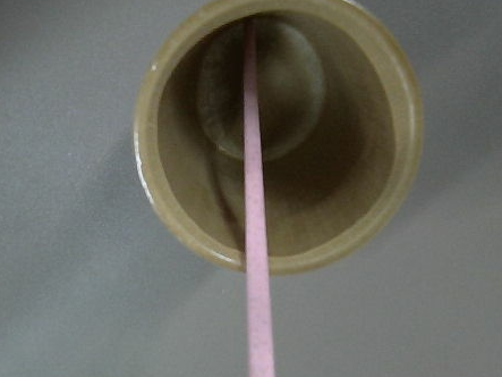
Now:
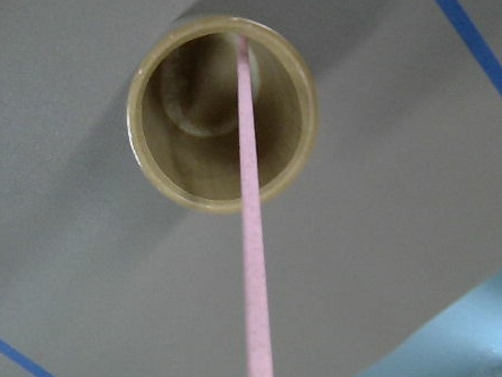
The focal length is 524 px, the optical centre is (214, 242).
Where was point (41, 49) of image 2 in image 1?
[53, 50]
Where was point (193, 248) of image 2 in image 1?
[233, 300]
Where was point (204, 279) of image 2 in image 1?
[245, 339]
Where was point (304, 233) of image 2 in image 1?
[375, 286]
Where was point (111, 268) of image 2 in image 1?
[131, 321]
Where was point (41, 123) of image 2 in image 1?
[51, 141]
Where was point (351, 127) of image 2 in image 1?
[443, 153]
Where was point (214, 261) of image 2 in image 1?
hidden
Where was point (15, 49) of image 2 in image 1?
[22, 50]
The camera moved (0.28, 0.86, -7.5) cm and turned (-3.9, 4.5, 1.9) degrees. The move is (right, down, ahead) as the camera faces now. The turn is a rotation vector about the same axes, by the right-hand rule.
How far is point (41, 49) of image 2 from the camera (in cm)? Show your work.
Match in image 1: (53, 50)
Lens distortion: small
With the camera's turn undone = (53, 50) rotated by (3.9, -4.5, -1.9) degrees = (-6, 9)
Parallax in x = -6 - 41 = -47 px
Pixels from centre = -6 - 214 = -220 px
Depth = (focal length × move right - pixels from centre × move ahead) / parallax = (524 × 0.28 - (-220) × (-7.5)) / (-47) = (146.72 - 1650) / (-47) = -1503.28 / (-47) = 32.0 cm
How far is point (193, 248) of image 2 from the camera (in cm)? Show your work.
Match in image 1: (233, 300)
Lens distortion: small
With the camera's turn undone = (233, 300) rotated by (3.9, -4.5, -1.9) degrees = (193, 264)
Parallax in y = 264 - 248 = 16 px
Pixels from centre = 264 - 242 = 22 px
Depth = (focal length × move down - pixels from centre × move ahead) / parallax = (524 × 0.86 - 22 × (-7.5)) / 16 = (450.64 - (-165)) / 16 = 615.64 / 16 = 38.5 cm
